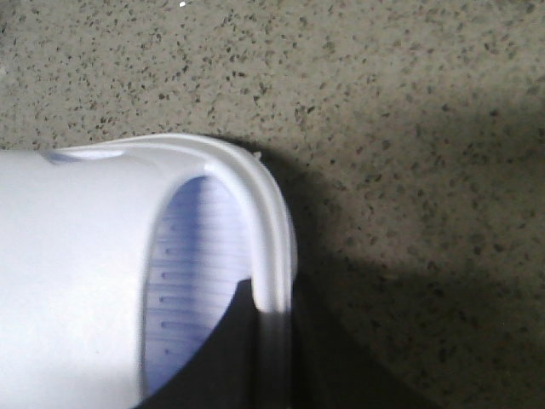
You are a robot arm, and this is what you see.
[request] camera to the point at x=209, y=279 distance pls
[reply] 0.135 metres
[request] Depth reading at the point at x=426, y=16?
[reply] 0.142 metres
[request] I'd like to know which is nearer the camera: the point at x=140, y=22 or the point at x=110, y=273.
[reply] the point at x=110, y=273
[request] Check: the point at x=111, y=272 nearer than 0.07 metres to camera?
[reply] no
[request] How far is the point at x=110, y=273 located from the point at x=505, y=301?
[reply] 0.119 metres
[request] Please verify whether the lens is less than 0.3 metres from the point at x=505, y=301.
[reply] yes
